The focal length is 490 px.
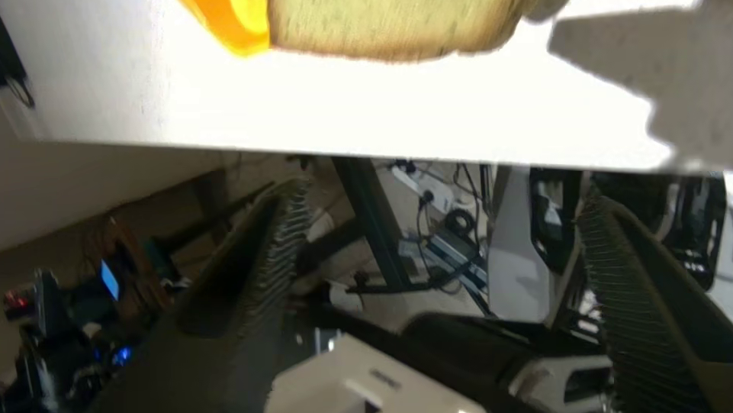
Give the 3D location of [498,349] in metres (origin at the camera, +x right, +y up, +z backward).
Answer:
(0.152, -0.164, -0.555)

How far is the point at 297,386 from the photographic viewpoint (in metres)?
0.459

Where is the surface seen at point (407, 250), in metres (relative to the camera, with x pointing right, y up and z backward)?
(0.125, -0.134, -1.489)

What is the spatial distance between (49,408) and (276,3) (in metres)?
0.553

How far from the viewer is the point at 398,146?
24.3cm

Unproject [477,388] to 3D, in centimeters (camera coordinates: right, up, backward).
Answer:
(10.2, -16.7, -44.1)

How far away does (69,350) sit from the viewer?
0.568 m

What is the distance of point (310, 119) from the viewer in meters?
0.294

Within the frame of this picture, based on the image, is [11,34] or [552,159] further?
[11,34]

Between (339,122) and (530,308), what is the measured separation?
0.949 metres

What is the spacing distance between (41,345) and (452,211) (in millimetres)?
947

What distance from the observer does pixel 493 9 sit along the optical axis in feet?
0.551

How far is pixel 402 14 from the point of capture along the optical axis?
7.52 inches

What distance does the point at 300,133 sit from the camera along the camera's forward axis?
0.302m

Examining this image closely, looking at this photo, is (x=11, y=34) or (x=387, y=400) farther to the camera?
(x=11, y=34)

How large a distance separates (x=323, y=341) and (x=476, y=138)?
0.407 metres

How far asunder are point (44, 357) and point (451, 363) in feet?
1.458

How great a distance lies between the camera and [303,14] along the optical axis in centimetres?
22.2

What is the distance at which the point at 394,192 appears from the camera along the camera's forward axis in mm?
1436

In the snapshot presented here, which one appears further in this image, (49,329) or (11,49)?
(11,49)

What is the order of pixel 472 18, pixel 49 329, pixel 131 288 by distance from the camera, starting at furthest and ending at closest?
pixel 131 288
pixel 49 329
pixel 472 18

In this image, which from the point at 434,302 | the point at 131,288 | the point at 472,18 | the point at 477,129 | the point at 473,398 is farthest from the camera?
the point at 434,302

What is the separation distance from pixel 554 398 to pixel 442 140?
479mm
